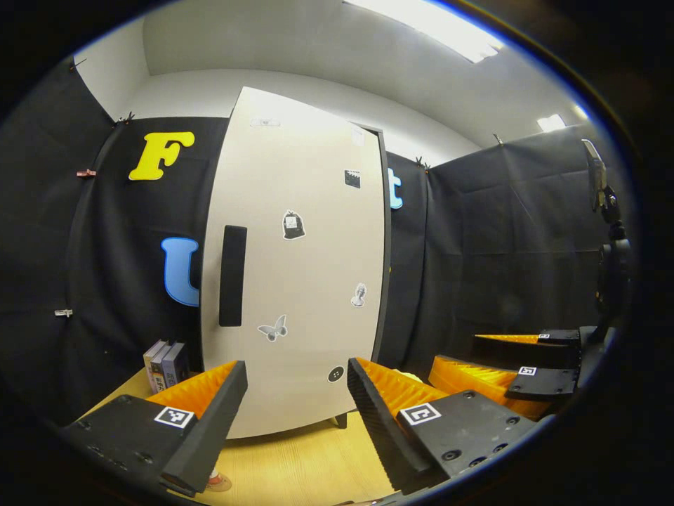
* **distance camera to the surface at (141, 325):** 607mm
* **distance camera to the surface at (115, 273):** 573mm
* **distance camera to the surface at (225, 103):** 900mm
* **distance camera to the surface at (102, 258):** 541mm
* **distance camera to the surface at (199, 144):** 798mm
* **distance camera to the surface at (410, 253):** 1172mm
